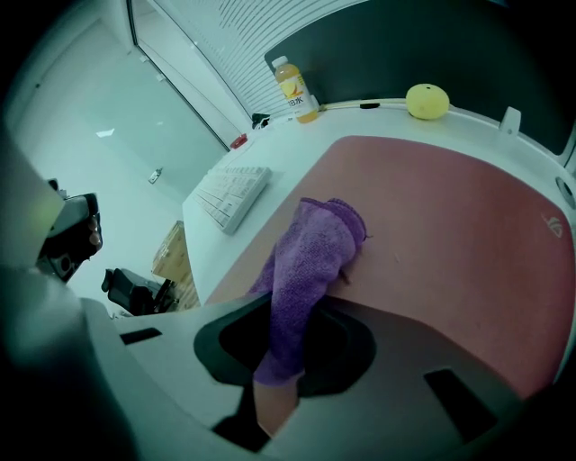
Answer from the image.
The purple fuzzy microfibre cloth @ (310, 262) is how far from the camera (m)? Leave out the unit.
0.09
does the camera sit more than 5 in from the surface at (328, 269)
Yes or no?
no
